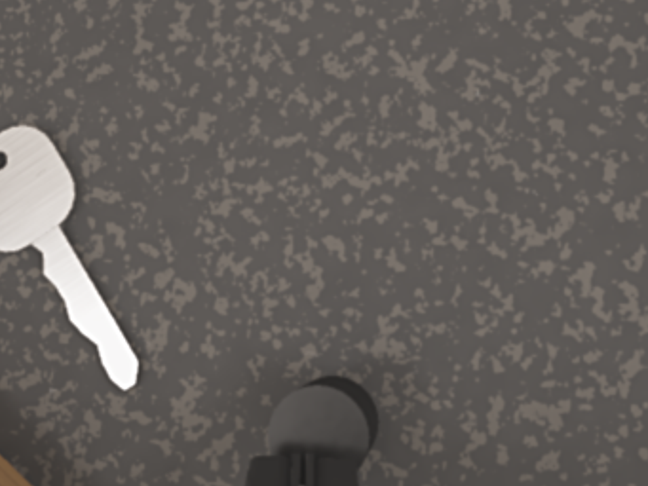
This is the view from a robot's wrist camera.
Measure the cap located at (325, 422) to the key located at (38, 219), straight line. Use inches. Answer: That's roughly 2.8 inches.
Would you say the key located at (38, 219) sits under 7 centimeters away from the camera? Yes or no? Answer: no
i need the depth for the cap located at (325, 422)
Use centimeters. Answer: Estimated at 14.5 centimeters.
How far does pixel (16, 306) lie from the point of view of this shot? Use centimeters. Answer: Close to 17.5 centimeters.
